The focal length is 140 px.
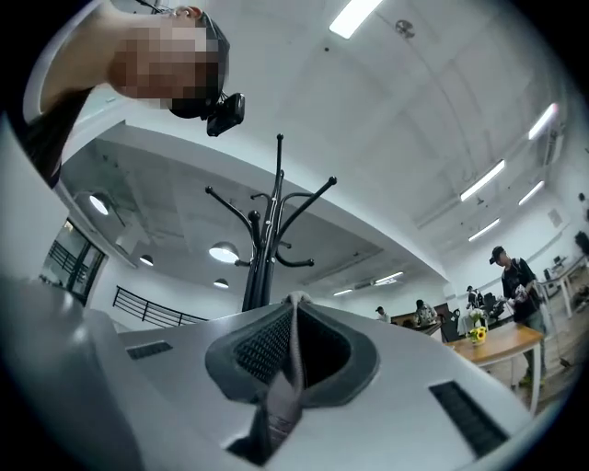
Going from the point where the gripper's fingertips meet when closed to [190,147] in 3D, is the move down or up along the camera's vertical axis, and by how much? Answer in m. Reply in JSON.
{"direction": "up", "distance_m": 0.689}

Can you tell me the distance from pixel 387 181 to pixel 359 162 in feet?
2.537

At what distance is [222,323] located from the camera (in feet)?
0.217

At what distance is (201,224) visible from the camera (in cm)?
338.4

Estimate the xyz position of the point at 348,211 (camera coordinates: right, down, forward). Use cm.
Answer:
(50.4, -22.9, 127.3)

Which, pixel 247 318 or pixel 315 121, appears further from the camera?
pixel 315 121

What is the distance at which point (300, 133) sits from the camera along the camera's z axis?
70.42 inches

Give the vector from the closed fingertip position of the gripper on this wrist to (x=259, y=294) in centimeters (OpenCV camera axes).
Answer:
(-6.7, 6.8, 15.7)

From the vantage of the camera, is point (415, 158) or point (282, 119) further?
point (415, 158)

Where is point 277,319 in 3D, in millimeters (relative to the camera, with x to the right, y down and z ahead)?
(-12, 55, 81)

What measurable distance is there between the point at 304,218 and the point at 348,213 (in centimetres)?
199.0

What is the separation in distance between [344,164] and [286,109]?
1.271 meters

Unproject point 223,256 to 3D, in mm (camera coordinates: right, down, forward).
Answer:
(-1244, 365, 2218)

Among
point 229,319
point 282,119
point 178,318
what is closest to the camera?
point 229,319

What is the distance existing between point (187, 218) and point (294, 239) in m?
3.035

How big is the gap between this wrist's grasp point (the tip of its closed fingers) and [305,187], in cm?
109.2

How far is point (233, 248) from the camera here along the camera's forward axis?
7.134 ft

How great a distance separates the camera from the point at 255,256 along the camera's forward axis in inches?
12.24

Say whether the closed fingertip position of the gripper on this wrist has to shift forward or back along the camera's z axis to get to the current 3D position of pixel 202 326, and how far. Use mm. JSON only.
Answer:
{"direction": "back", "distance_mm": 46}

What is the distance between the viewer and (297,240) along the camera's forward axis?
3.957m

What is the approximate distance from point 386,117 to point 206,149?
2412 mm

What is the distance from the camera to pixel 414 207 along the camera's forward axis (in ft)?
8.971

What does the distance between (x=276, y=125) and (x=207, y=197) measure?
6.957 feet

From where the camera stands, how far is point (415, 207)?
2.733 meters

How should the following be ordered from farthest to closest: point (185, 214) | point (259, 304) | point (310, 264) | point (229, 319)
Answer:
point (185, 214) → point (310, 264) → point (259, 304) → point (229, 319)

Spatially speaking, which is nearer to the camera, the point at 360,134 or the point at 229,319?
the point at 229,319

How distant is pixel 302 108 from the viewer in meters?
1.513
